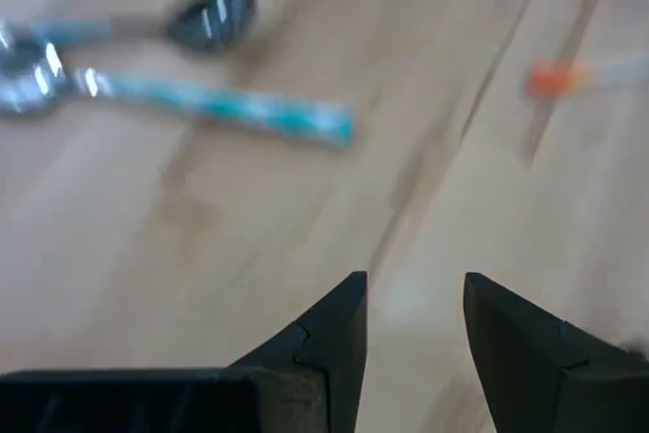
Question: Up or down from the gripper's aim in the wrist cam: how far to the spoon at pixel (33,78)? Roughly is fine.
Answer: up: 6 cm

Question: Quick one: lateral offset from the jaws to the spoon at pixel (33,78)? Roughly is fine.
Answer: left: 18 cm

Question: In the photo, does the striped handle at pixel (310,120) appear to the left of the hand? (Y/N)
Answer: Y

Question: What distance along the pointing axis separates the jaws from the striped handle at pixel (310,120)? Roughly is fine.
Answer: 11 cm

